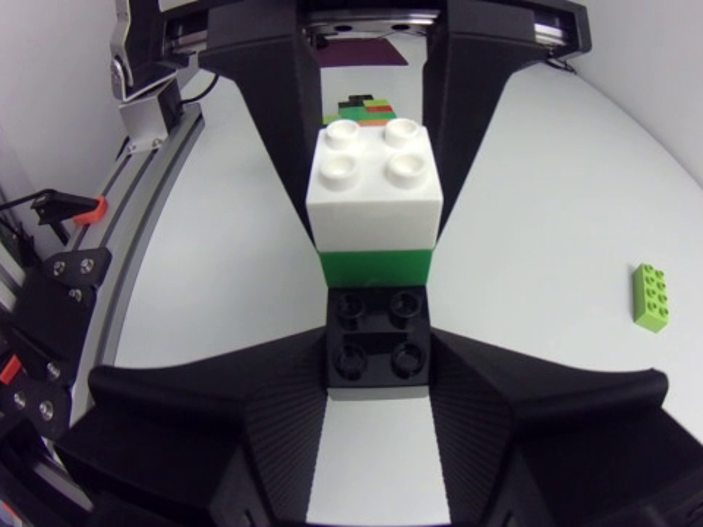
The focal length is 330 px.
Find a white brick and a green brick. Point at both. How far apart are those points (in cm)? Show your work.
White brick: at (375, 192), depth ≈ 7.5 cm
Green brick: at (652, 312), depth ≈ 21.7 cm
Offset across the image ≈ 24.6 cm
Depth offset = 21.7 - 7.5 = 14.2 cm
Straight-line distance = sqrt(offset across the image^2 + depth offset^2) = sqrt(24.6^2 + 14.2^2) = 28.4 cm
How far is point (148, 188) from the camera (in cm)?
26.3
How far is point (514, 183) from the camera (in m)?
0.35
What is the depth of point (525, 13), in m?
0.08
